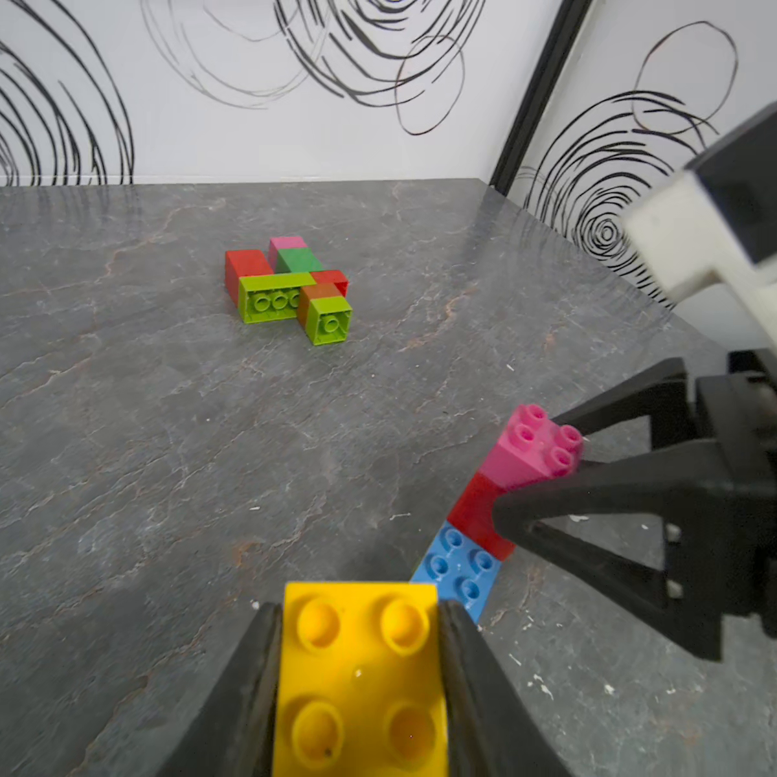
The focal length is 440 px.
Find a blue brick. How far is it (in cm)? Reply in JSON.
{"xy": [455, 564], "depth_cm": 19.9}
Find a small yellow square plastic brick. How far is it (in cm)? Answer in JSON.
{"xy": [360, 691], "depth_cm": 8.2}
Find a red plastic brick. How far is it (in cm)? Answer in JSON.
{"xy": [243, 263], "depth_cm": 37.9}
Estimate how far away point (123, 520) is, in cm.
24.1
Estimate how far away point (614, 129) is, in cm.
65.9
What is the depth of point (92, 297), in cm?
35.3
